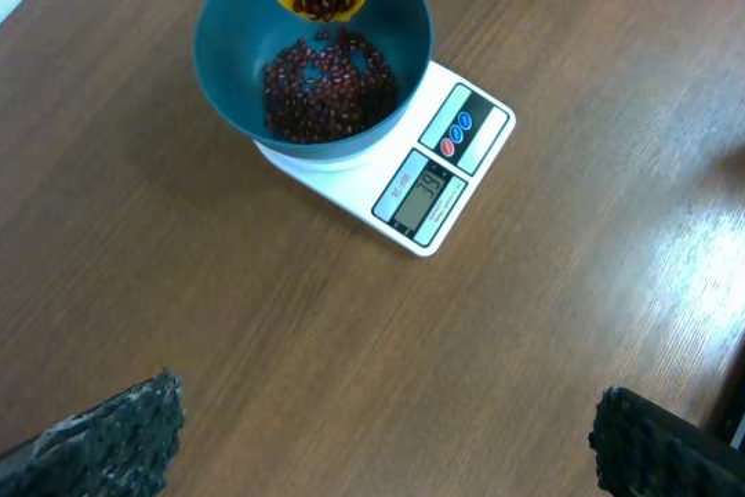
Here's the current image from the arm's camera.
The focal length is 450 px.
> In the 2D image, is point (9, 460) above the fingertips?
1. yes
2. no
2
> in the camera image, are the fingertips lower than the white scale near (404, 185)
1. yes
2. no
1
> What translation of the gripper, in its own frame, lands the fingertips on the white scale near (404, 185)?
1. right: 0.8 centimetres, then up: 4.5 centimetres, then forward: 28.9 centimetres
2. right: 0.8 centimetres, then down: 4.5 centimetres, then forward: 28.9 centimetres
2
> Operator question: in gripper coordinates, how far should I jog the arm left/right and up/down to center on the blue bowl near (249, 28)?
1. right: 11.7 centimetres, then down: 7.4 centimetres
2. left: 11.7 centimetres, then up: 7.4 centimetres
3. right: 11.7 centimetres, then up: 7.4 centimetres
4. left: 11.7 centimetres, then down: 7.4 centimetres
2
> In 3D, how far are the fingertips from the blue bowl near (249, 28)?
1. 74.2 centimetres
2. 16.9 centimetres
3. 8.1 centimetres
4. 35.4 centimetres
4
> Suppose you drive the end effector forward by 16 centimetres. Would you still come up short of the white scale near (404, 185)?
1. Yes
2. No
1
